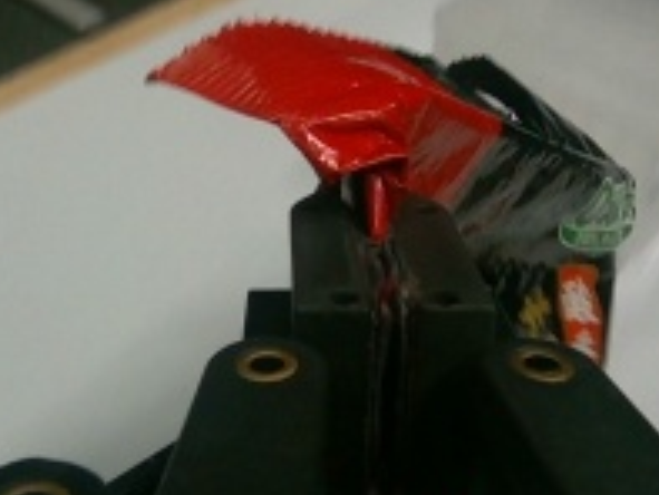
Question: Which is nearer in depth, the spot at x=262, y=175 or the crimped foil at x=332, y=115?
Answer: the crimped foil at x=332, y=115

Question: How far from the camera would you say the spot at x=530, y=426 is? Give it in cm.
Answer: around 6.5cm

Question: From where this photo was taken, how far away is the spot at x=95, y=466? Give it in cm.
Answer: around 27.5cm

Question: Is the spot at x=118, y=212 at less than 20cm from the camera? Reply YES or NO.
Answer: NO

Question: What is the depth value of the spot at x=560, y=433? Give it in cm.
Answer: around 6.4cm

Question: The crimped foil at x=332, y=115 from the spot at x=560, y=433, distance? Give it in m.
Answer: around 0.049m

